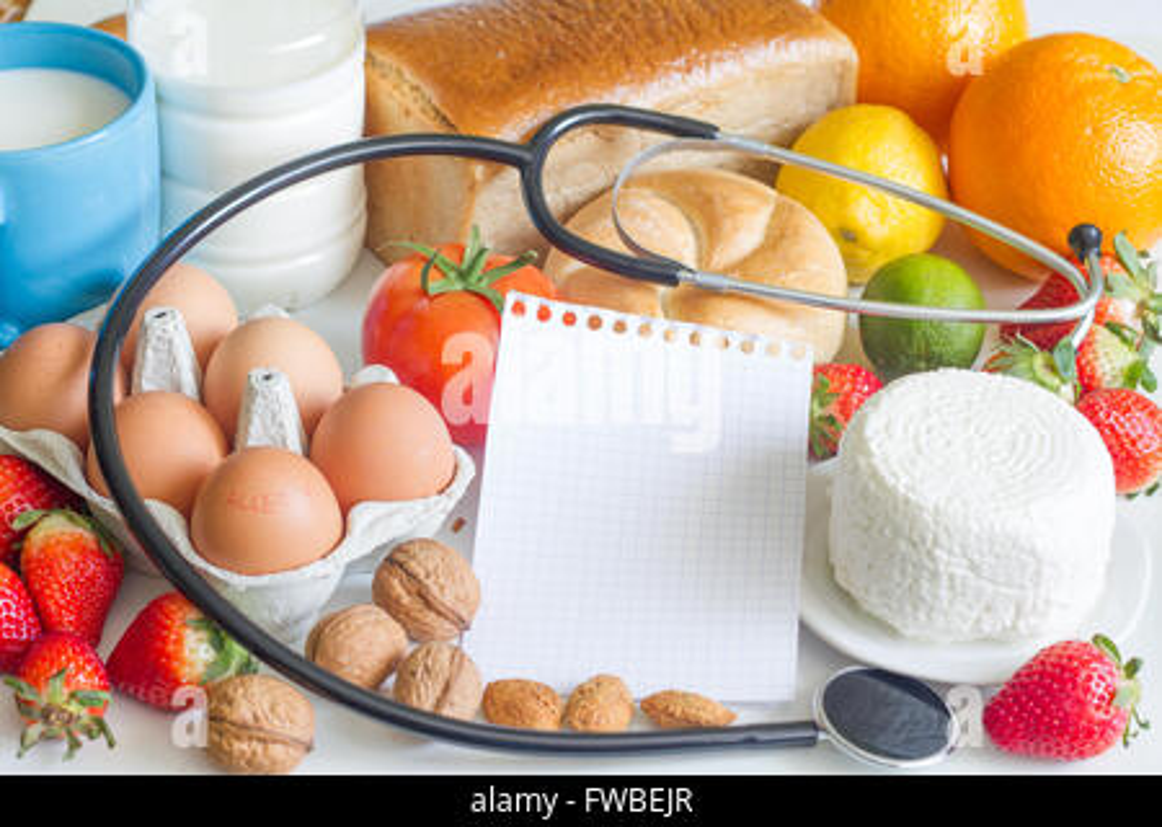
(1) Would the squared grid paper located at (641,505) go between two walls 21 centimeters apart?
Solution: Yes.
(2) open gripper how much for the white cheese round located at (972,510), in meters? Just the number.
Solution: 0.095
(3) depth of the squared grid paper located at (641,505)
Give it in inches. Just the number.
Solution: 34.1
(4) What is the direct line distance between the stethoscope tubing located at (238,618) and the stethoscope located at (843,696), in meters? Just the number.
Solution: 0.201
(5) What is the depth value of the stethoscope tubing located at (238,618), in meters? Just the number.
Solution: 0.758
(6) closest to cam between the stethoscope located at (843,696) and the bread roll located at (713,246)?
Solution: stethoscope
